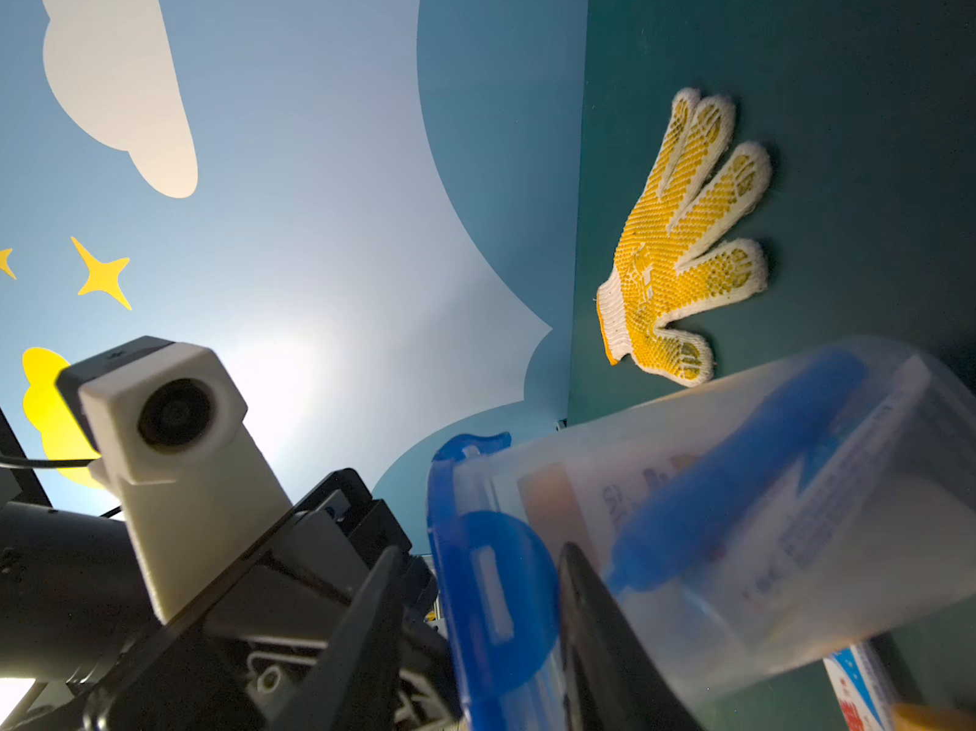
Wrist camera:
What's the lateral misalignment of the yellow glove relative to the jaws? 0.132 m to the right
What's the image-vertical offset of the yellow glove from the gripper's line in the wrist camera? 0.016 m up
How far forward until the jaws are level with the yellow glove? 0.203 m
